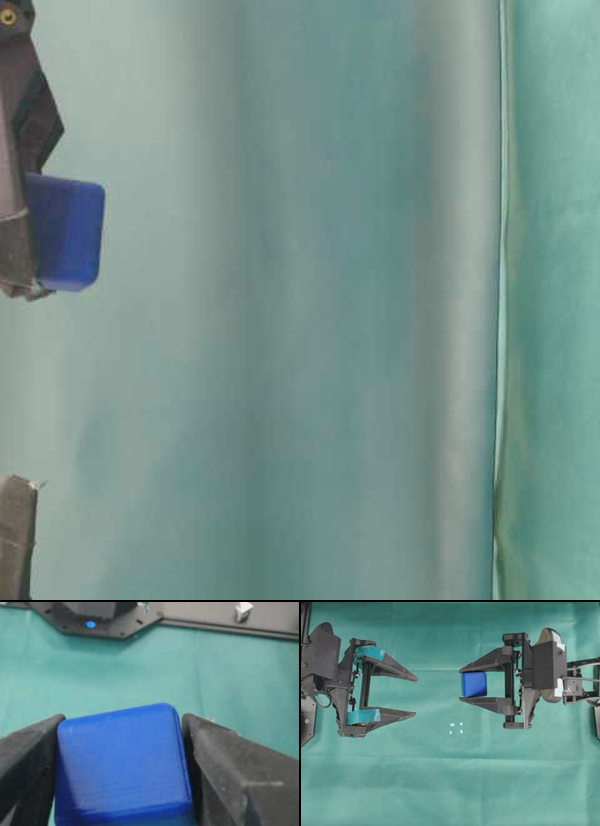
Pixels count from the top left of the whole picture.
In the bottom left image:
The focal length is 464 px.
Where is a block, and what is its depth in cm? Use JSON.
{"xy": [123, 776], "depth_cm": 12.4}
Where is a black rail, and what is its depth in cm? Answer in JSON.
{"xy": [243, 623], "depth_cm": 66.9}
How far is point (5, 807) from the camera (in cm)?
9.8
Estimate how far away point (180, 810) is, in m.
0.116
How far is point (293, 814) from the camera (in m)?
0.080
